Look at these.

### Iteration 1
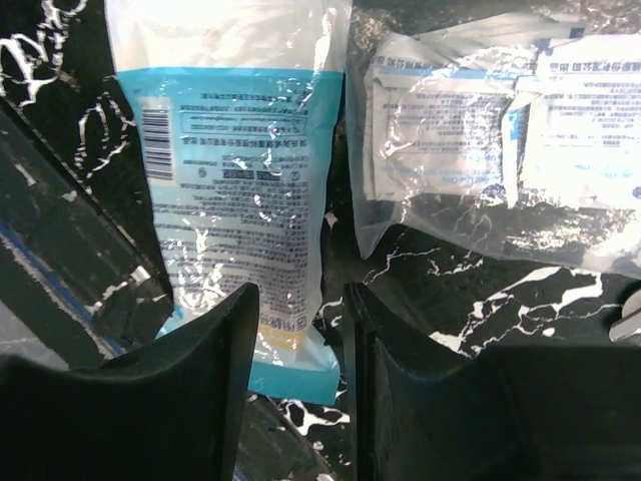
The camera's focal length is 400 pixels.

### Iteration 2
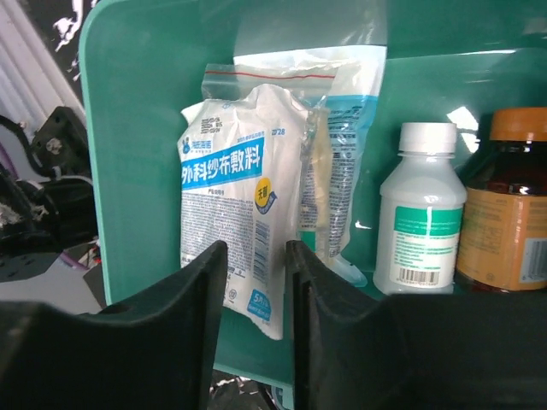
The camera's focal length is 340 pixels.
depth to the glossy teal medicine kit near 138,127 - 0.171 metres
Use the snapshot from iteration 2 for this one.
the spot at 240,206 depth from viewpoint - 0.165 metres
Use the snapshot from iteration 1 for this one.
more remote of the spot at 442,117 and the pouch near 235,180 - The pouch near 235,180
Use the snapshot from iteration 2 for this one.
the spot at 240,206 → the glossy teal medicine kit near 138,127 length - 0.067 metres
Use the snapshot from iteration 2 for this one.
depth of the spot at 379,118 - 0.211 metres
